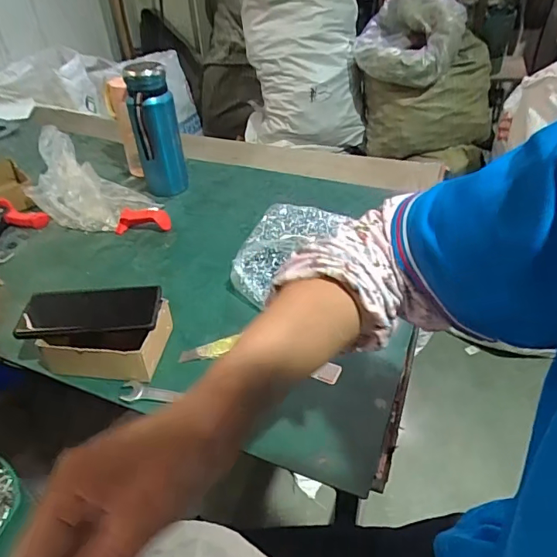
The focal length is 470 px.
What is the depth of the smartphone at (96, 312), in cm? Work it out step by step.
Edge pixels: (22, 316), (160, 306)
Physical size across the line of sight ≈ 16.0 cm
Apparent size = √((160 − 22)² + (316 − 306)²) = 138 px
Distance from the camera = focal length × physical size / apparent size = 470 × 16.0 / 138 = 54.5 cm
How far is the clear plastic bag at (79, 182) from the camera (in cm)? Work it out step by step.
Edge pixels: (43, 126), (157, 211)
Physical size across the line of sight ≈ 23.7 cm
Apparent size = √((157 − 43)² + (211 − 126)²) = 142 px
Distance from the camera = focal length × physical size / apparent size = 470 × 23.7 / 142 = 78.4 cm
